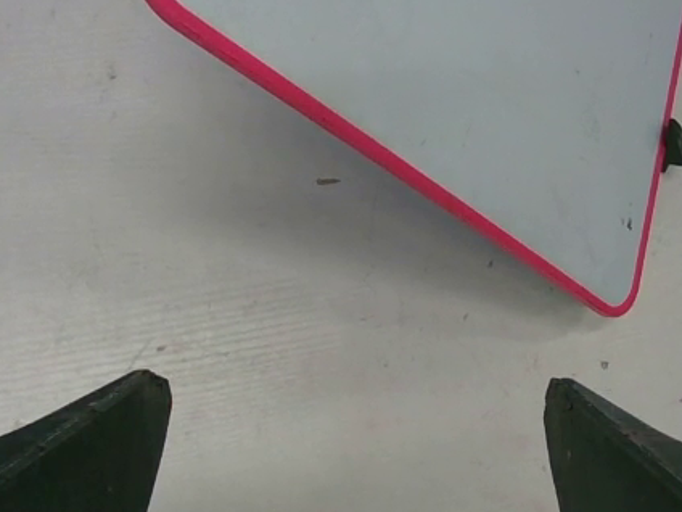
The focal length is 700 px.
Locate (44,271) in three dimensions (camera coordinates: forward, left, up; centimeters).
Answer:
(34.8, 14.5, -0.8)

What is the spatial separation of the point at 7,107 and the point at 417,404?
258 mm

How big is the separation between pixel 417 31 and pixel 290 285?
5.87 inches

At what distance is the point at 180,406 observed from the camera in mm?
342

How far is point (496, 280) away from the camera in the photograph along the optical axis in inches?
15.18

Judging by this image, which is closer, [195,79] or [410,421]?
[410,421]

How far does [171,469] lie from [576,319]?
23.3 cm

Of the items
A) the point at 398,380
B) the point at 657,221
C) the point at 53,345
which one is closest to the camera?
the point at 53,345

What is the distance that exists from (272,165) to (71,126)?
4.07 inches

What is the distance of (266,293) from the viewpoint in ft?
1.190

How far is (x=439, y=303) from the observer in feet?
1.236

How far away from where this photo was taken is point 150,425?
0.461ft

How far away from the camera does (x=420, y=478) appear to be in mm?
352

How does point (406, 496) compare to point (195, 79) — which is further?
point (195, 79)

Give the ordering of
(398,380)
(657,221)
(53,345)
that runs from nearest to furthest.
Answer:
(53,345) < (398,380) < (657,221)

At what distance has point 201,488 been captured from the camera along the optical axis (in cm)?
33.4

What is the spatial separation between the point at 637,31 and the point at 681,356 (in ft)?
0.607

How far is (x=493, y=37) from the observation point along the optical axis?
0.301 metres

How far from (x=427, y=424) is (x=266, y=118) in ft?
0.608

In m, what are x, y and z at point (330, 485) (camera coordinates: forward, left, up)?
(0.343, 0.005, -0.115)

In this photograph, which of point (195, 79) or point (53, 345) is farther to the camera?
point (195, 79)

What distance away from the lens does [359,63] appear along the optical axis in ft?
0.828

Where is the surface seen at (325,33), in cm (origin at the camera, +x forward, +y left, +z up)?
(24.3, 0.5, 7.5)
